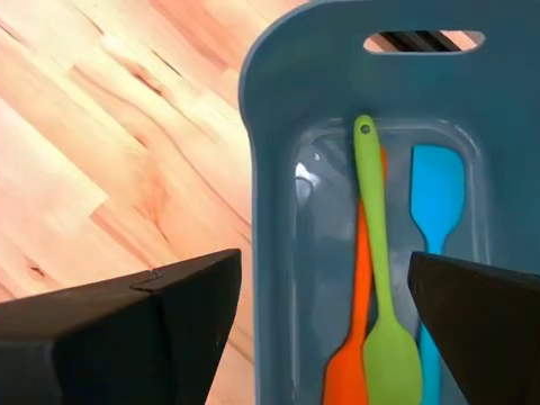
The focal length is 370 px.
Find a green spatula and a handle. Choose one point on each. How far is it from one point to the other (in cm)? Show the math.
Green spatula: pixel (393, 366), depth ≈ 25.1 cm
Handle: pixel (367, 147), depth ≈ 25.2 cm
Gap across the image ≈ 15.2 cm
Depth gap = 25.2 - 25.1 = 0.1 cm
Total distance = √(gap across the image² + depth gap²) = √(15.2² + 0.1²) = 15.2 cm
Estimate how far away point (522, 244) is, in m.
0.23
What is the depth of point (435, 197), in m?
0.26
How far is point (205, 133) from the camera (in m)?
0.27
